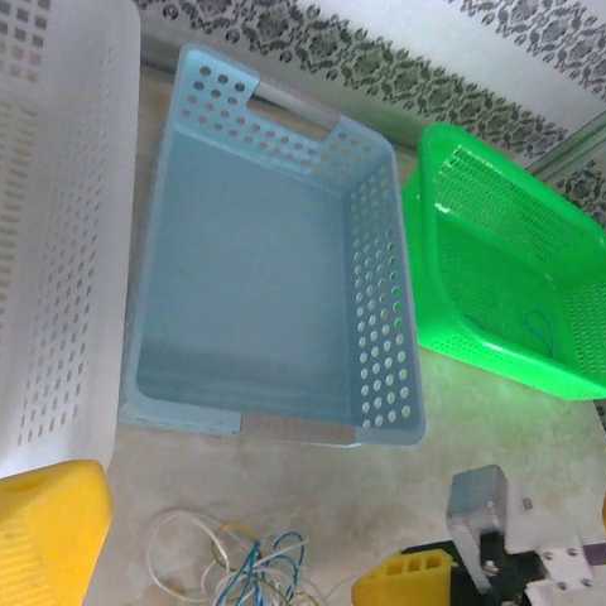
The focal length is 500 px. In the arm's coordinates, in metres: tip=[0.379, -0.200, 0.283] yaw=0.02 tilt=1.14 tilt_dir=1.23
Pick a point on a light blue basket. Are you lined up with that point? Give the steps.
Light blue basket: pixel (273, 321)
Spot straight below the gripper: (71, 570)
Gap right in the picture ≈ 0.102 m
Gap up in the picture ≈ 0.191 m
Picture right, in the arm's axes = (cos(yaw), sin(yaw)) = (cos(0.02), sin(0.02)) = (1.000, 0.020)
Picture up, in the arm's axes = (-sin(yaw), cos(yaw)) = (-0.020, 1.000)
Move = gap right * picture right + gap up * picture up = 0.102 * (1.000, 0.020) + 0.191 * (-0.020, 1.000) = (0.098, 0.193) m
Target = tip + move = (0.379, -0.200) + (0.098, 0.193) = (0.477, -0.007) m
Distance to move = sqrt(0.098^2 + 0.193^2) = 0.216 m
Lined up (within 0.02 m)? 0.216 >= 0.02, so no
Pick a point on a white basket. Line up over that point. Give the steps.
White basket: pixel (48, 68)
Spot straight below the gripper: (71, 570)
Gap right in the picture ≈ -0.113 m
Gap up in the picture ≈ 0.312 m
Picture right, in the arm's axes = (cos(yaw), sin(yaw)) = (cos(0.02), sin(0.02)) = (1.000, 0.020)
Picture up, in the arm's axes = (-sin(yaw), cos(yaw)) = (-0.020, 1.000)
Move = gap right * picture right + gap up * picture up = -0.113 * (1.000, 0.020) + 0.312 * (-0.020, 1.000) = (-0.119, 0.310) m
Target = tip + move = (0.379, -0.200) + (-0.119, 0.310) = (0.260, 0.110) m
Distance to move = sqrt((-0.119)^2 + 0.310^2) = 0.332 m
Lined up before the move (within 0.02 m)? 0.332 >= 0.02, so no
